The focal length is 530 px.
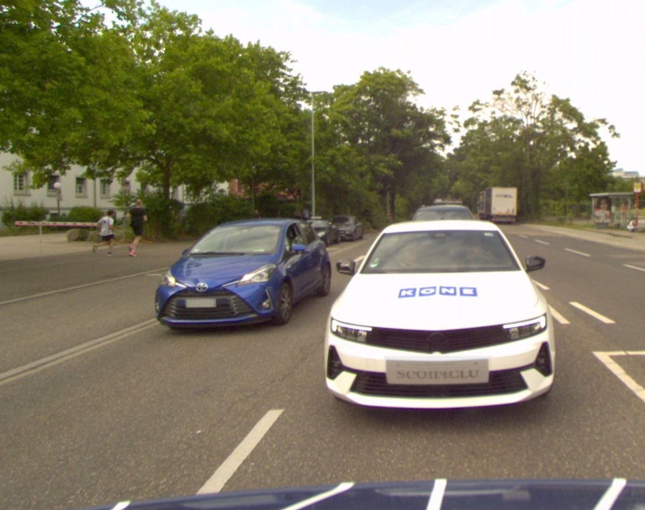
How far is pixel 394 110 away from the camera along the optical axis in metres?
48.5

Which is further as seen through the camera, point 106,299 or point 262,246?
point 106,299

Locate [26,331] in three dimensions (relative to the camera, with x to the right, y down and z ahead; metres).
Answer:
(-4.16, 1.08, 9.15)

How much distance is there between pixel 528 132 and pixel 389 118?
15799mm

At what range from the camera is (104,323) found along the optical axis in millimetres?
9591

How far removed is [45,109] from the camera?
14.0m

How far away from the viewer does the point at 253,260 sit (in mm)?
8217

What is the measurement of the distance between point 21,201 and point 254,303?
126 ft

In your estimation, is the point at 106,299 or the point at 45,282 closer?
the point at 106,299

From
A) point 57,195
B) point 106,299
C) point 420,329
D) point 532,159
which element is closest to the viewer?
point 420,329

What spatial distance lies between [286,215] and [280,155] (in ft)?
27.0

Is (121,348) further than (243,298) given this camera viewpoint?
Yes

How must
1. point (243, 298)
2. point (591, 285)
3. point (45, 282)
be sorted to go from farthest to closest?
point (45, 282), point (591, 285), point (243, 298)

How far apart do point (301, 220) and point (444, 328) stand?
42783 millimetres

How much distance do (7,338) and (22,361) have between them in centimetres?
154

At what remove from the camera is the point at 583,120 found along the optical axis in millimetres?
50392

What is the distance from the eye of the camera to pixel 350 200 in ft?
117

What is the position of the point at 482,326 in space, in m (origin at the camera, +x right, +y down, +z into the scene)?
(1.17, 0.51, 3.68)

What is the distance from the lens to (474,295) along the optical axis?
169 inches

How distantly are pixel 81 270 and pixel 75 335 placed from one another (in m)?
8.37

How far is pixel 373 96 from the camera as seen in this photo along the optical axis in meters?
48.6

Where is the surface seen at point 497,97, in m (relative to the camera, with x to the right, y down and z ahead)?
(19.28, -17.14, 53.87)

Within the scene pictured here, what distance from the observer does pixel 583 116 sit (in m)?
52.6
